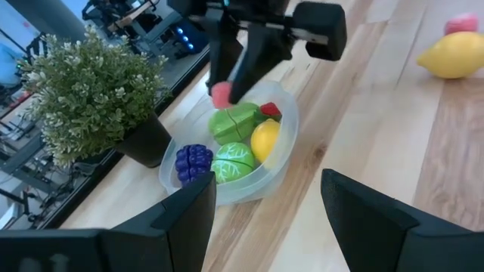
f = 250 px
[request] Compute the depth of the lemon at (x=265, y=134) in camera coordinates. Give it in cm.
[reply] 27.2
